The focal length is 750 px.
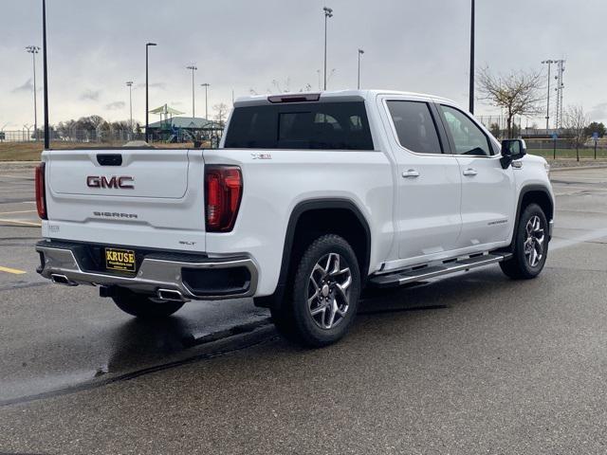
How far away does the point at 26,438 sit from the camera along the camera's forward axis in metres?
3.91

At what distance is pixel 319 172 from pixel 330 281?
852mm

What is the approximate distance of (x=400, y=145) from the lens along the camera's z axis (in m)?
6.32

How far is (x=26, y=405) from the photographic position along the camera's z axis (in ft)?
14.4

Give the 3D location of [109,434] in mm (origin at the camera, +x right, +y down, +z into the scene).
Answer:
(-1022, 1092, 3959)

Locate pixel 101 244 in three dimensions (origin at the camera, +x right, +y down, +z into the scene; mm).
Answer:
(-1417, 117, 5281)

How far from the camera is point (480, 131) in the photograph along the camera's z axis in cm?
751

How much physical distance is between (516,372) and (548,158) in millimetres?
51428

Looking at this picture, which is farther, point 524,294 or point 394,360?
point 524,294

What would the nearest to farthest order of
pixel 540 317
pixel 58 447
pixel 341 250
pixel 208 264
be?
pixel 58 447 → pixel 208 264 → pixel 341 250 → pixel 540 317

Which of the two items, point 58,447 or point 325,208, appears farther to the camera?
point 325,208

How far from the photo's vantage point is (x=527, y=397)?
4.53m

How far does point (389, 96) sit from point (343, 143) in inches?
23.8

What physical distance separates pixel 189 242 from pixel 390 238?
1.90m

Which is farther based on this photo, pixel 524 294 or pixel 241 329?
pixel 524 294

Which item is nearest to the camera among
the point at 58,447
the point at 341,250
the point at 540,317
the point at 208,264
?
the point at 58,447

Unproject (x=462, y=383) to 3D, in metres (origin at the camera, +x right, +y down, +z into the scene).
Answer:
(1.01, 0.99, 4.79)

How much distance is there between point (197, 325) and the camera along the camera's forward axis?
20.7ft

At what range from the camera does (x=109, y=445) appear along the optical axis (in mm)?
3826

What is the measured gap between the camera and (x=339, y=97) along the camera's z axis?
21.1 ft

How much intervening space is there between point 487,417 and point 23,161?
156 feet

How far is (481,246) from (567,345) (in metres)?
1.84

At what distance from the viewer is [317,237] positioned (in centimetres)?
556
